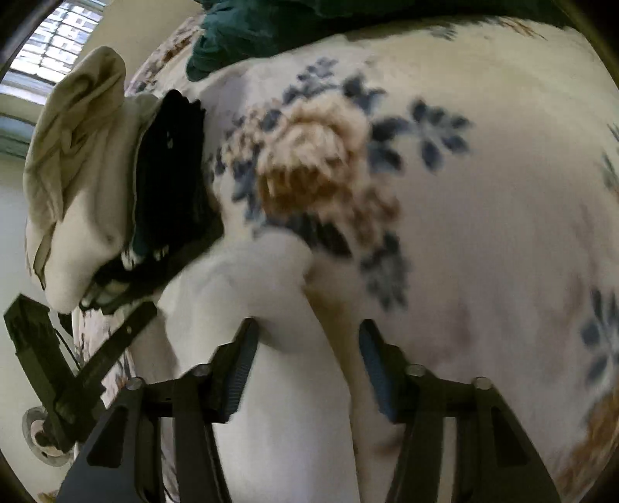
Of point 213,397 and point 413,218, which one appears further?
point 413,218

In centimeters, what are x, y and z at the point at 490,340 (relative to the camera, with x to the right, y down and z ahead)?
(9.2, 4.1, 9.0)

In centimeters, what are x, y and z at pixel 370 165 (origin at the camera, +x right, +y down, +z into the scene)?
(3.8, -5.8, 13.4)

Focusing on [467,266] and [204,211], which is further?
[204,211]

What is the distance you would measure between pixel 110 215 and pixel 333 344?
202mm

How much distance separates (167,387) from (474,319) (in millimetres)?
139

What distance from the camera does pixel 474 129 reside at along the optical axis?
0.10 metres

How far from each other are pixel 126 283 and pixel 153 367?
0.10 metres

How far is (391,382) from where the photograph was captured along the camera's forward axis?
0.07m

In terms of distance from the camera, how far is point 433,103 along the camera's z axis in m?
0.12

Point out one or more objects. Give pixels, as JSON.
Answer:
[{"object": "white garment", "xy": [252, 286]}, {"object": "window", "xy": [54, 43]}, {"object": "crumpled cream cloth", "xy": [77, 128]}]

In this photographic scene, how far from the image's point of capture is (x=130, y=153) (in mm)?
171

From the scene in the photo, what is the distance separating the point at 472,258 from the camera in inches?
3.97

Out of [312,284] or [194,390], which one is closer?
[194,390]

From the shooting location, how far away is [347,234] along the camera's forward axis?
139 mm

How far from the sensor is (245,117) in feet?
0.64

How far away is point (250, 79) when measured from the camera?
8.08 inches

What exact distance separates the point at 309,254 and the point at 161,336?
0.619 feet
